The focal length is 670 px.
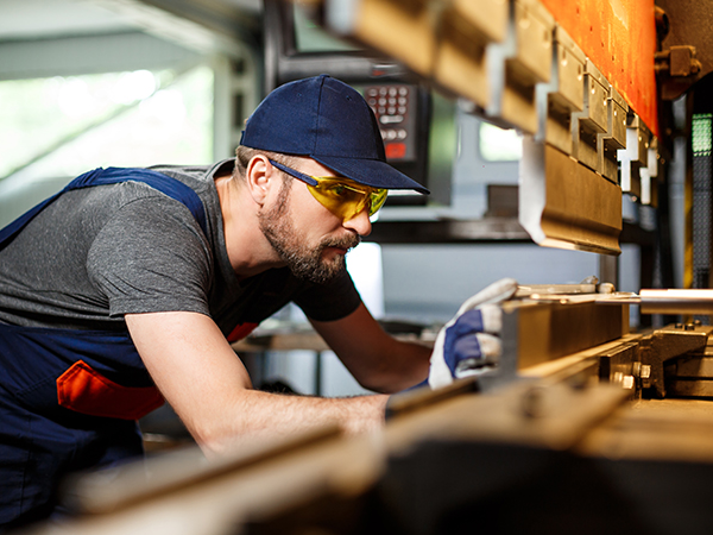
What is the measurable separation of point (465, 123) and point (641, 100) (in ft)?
7.64

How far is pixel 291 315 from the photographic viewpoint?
3.86 m

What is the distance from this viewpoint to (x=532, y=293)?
93 centimetres

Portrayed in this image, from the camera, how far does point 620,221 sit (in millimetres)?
1334

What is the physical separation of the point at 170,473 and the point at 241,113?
12.4 feet

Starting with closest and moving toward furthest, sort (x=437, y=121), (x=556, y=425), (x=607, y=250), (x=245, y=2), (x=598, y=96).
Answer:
(x=556, y=425), (x=598, y=96), (x=607, y=250), (x=437, y=121), (x=245, y=2)

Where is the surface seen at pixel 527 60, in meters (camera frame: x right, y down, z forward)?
(0.18, -0.22, 0.70)

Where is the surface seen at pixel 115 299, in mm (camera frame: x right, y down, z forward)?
(-395, 52, 1100)

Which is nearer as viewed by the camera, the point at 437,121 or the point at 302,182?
the point at 302,182

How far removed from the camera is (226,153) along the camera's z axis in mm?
3877

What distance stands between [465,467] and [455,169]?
346 centimetres

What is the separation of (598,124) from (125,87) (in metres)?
3.63

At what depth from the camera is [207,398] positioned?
1013 mm

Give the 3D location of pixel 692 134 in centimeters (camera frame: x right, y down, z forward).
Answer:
(84, -33, 168)

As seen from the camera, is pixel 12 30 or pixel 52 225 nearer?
pixel 52 225

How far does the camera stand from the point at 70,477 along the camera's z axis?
1.43 m

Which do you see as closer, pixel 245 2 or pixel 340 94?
pixel 340 94

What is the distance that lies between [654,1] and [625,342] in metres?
0.88

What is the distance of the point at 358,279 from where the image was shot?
369 centimetres

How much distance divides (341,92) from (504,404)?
934 mm

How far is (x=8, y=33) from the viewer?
4.23 metres

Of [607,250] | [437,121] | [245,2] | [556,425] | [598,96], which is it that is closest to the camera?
[556,425]

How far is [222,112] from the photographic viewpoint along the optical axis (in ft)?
12.9
